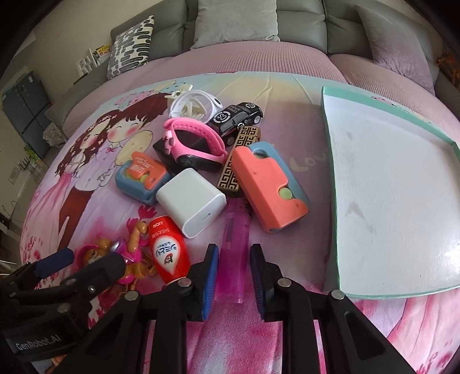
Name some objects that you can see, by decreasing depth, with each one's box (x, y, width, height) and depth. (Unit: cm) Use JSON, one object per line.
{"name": "black toy car", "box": [207, 102, 56, 44], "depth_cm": 17.0}
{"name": "black gold patterned box", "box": [216, 126, 44, 71], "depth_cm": 14.6}
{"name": "pink wristwatch", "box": [164, 117, 64, 54], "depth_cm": 13.9}
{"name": "white power adapter", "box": [156, 168, 71, 70], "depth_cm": 12.5}
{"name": "orange and blue toy", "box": [231, 142, 78, 91], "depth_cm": 11.7}
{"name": "red bottle", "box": [149, 216, 41, 68], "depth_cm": 11.4}
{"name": "purple plastic lighter", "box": [215, 198, 36, 105], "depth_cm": 11.2}

